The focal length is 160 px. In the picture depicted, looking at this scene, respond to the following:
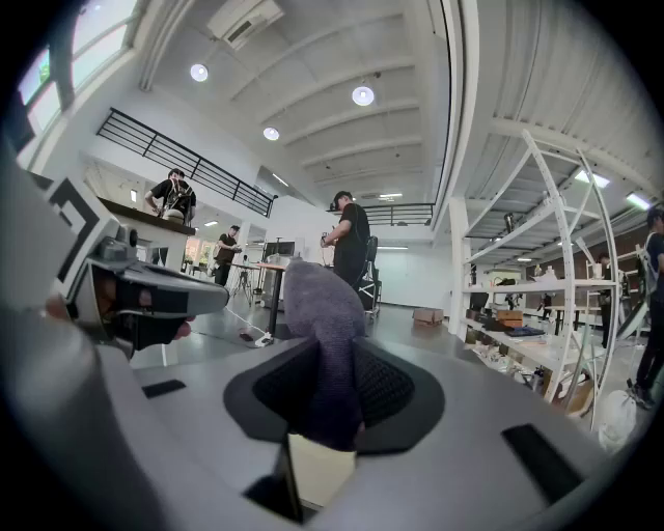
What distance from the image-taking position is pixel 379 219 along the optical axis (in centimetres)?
550.4

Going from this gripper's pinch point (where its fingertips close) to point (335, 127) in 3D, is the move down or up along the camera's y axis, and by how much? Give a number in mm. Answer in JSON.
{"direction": "up", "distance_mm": 4687}

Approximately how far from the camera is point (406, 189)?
6917 millimetres

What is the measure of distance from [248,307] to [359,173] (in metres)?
6.787

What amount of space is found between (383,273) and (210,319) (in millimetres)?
5541

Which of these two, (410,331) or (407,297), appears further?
(407,297)

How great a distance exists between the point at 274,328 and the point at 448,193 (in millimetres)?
3572

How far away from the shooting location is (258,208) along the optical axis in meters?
5.606

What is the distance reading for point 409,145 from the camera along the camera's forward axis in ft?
14.889

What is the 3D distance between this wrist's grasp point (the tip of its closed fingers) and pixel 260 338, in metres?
1.543

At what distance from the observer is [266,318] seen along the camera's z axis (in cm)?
211.8

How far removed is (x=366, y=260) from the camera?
4.864 ft

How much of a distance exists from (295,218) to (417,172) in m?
5.428

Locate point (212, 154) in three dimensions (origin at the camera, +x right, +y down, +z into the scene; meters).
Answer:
(-3.924, -3.457, 3.734)

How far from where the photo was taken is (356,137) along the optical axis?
4.793 meters

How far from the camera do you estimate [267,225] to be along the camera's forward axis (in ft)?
18.789

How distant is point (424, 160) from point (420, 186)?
5.799 feet

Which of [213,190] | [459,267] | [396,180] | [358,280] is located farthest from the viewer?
[396,180]

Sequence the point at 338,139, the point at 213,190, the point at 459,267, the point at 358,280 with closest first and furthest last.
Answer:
the point at 358,280
the point at 459,267
the point at 213,190
the point at 338,139

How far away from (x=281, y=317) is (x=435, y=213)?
13.950 feet

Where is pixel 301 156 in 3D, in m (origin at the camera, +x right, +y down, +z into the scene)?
(-1.375, -4.532, 6.004)

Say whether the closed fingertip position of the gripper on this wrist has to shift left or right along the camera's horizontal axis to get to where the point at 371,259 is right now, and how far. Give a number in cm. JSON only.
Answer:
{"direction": "right", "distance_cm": 39.3}

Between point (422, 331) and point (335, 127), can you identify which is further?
point (335, 127)

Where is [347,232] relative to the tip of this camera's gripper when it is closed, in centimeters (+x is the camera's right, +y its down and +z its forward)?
(14.1, -31.8, 138.0)

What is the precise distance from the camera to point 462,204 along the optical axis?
220.1 centimetres

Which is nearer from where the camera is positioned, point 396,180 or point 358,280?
point 358,280

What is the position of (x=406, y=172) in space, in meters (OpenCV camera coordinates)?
(3.135, -3.766, 5.856)
